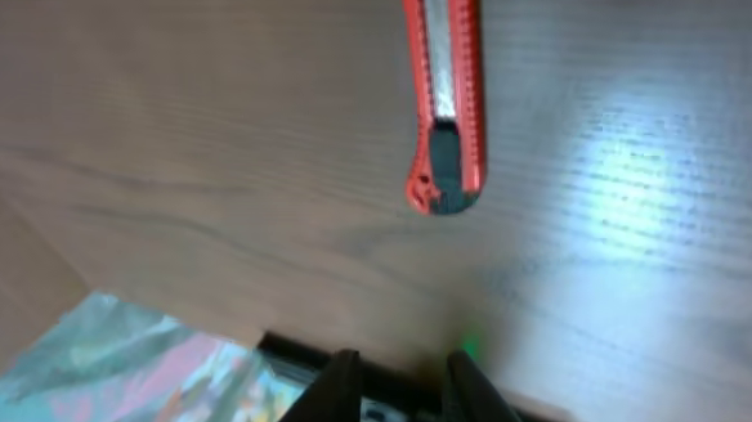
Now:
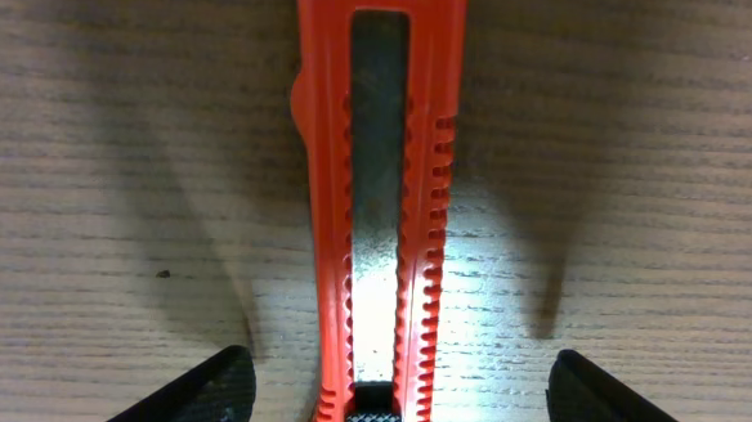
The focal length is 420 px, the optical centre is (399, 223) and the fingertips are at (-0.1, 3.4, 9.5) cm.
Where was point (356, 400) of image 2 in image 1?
[435, 124]
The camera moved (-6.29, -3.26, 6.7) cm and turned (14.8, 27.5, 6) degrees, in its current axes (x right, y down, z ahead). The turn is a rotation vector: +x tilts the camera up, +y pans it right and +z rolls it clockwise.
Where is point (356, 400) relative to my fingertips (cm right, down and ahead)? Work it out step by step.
In image 1: (435, 124)
Lens distortion: small
Without the rotation = (435, 124) rotated by (-14.8, -27.5, -6) degrees = (220, 241)
Shift in y = 241 − 400 = -159 px
Pixels from centre = 241 − 223 = 18 px
Depth = (focal length × move down − pixels from centre × move ahead) / shift = (420 × (-3.26) − 18 × 6.7) / (-159) = (-1369.2 − 120.6) / (-159) = -1489.8 / (-159) = 9.4 cm
Right of the camera = (x − centre x) × depth / focal length = (356 − 399) × 9.4 / 420 = -1.0 cm
Down from the camera = (y − centre y) × depth / focal length = (400 − 223) × 9.4 / 420 = 4.0 cm
Offset = (right, down, depth) − fingertips = (-1.0, 4.0, 9.4) − (-0.1, 3.4, 9.5) = (-0.9, 0.6, -0.1) cm
Would the fingertips close on that exact spot? yes
